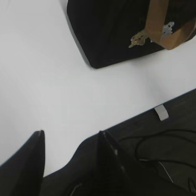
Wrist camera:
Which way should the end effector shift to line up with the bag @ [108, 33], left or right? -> Right, I think.
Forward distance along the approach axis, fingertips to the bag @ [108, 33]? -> 19.2cm ahead.
